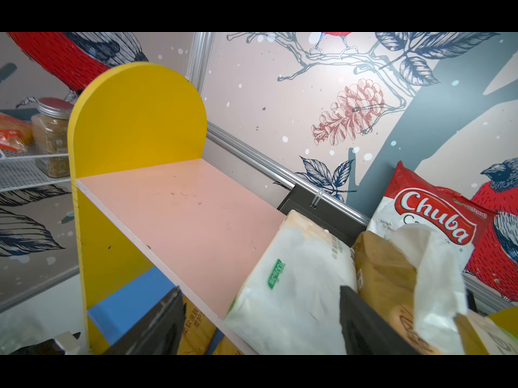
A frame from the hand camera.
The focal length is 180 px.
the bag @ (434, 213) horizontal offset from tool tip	right by 331 millimetres
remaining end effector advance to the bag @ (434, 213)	231 millimetres
